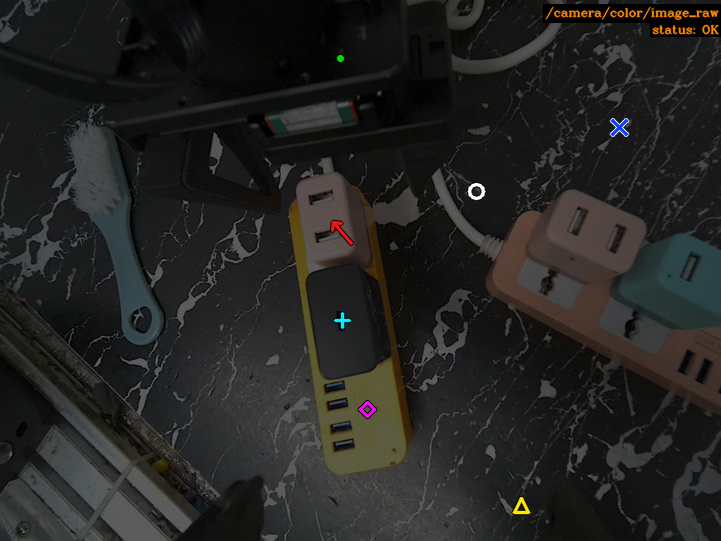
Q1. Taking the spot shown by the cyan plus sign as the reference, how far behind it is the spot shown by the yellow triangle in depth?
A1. By about 29 millimetres.

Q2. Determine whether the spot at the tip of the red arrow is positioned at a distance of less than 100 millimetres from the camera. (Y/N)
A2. N

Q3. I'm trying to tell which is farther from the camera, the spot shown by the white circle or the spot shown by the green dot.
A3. Farther: the spot shown by the white circle

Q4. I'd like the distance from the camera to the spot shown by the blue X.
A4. The spot shown by the blue X sits about 231 millimetres away.

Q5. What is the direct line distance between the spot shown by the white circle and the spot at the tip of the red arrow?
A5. I'd say 114 millimetres.

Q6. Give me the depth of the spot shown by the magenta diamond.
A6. Maybe 208 millimetres.

